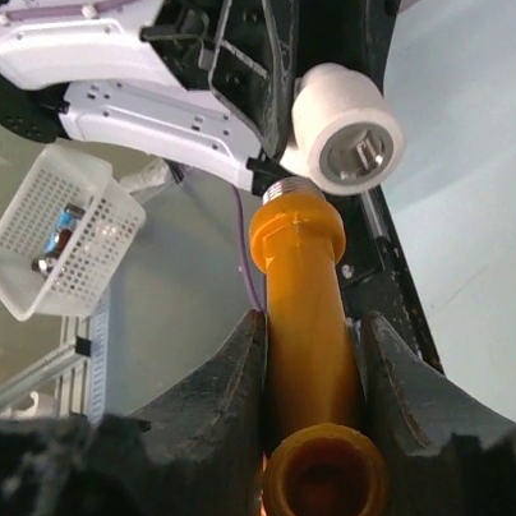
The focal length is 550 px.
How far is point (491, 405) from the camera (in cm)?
46.7
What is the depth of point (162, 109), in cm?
53.3
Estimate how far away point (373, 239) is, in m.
0.606
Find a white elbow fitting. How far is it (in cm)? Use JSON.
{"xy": [348, 144], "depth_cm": 20.1}
